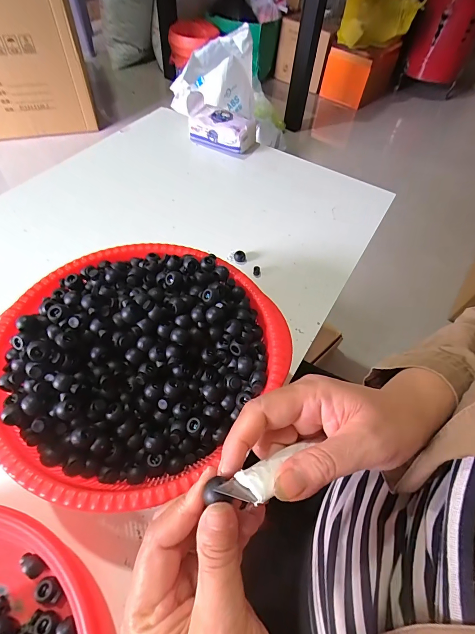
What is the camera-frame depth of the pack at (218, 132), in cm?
61.0
